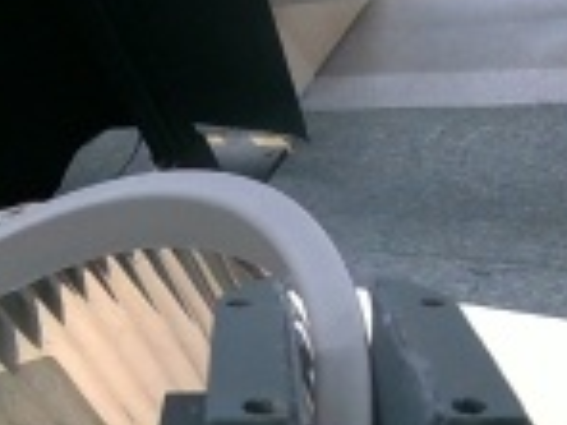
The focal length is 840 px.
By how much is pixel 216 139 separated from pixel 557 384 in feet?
5.128

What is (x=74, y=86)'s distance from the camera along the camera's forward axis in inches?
62.77

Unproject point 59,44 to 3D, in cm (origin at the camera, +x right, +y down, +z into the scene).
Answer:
(-41.1, -30.5, 154.5)

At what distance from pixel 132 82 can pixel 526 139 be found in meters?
0.770

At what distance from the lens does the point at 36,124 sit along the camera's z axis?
4.910 feet

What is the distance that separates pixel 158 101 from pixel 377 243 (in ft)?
1.798

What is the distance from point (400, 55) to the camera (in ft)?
6.505

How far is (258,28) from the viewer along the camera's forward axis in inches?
60.24

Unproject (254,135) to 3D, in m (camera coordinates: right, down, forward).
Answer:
(-0.068, -0.170, 1.918)

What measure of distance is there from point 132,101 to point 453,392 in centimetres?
165.8

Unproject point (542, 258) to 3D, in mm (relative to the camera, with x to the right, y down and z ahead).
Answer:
(417, 77, 1363)

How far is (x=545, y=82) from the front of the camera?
171.1cm

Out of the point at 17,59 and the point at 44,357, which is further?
the point at 17,59

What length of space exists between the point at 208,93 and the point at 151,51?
0.450ft

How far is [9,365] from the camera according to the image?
0.230 m

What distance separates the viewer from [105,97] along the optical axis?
167.3 centimetres

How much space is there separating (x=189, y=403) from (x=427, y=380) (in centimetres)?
2.7

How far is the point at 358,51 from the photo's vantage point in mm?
2068

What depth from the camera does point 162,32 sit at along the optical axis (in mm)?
1614
